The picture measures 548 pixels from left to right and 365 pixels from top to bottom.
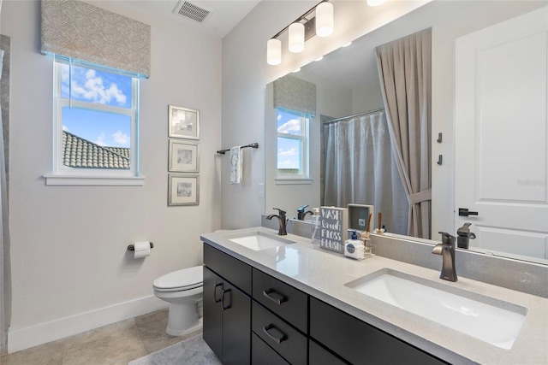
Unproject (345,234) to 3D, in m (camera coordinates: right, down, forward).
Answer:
(0.38, 0.28, 1.33)

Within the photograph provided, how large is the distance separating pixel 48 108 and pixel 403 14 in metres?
2.49

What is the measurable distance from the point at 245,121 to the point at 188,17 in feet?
3.73

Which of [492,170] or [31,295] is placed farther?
[31,295]

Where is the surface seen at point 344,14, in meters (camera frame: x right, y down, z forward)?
(0.43, -1.02, 1.52)

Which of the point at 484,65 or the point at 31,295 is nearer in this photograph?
the point at 484,65

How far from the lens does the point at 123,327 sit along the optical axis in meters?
2.11

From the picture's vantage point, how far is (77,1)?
77.5 inches

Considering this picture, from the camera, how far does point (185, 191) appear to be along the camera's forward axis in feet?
8.35

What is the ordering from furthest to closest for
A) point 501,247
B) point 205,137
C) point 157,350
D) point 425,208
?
point 205,137, point 157,350, point 425,208, point 501,247

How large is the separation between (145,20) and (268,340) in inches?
109

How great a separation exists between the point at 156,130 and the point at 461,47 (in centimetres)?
233

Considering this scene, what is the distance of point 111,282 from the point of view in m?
2.19

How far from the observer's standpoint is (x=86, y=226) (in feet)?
6.83

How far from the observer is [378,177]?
1359 mm

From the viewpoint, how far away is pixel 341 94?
1547 mm

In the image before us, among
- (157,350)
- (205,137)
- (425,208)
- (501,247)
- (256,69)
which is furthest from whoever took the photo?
(205,137)

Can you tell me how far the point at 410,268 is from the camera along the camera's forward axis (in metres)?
1.08

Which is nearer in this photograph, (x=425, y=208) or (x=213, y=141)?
(x=425, y=208)

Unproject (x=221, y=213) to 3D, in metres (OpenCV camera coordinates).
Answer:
(-0.59, 0.34, 2.78)

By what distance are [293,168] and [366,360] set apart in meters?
1.37

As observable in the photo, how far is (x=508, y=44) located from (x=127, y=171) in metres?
2.64

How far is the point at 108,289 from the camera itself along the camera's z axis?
2.17 meters
